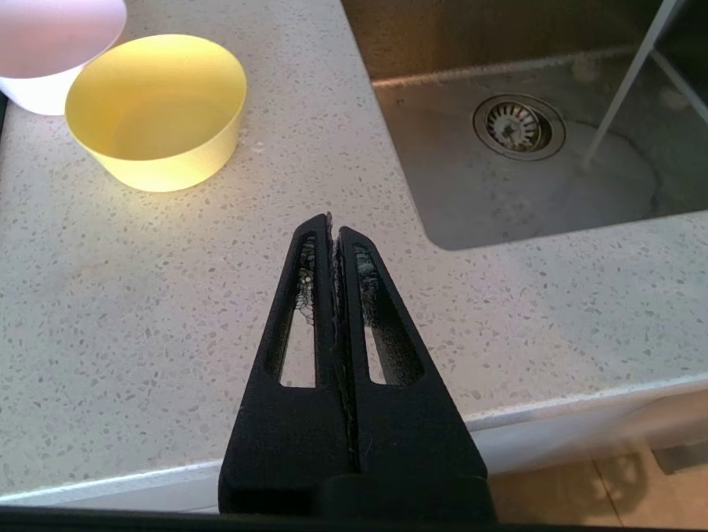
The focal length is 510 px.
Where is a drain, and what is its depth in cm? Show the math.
Position in the image: (516, 121)
Edge pixels: (474, 127), (564, 127)
Size in the image = 564 − 474 = 90 px
True size ≈ 11.4 cm
Depth = focal length × true size / size in the image = 510 × 11.4 / 90 = 64.6 cm
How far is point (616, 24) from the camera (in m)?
0.68
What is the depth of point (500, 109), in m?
0.68
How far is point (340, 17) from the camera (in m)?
0.45
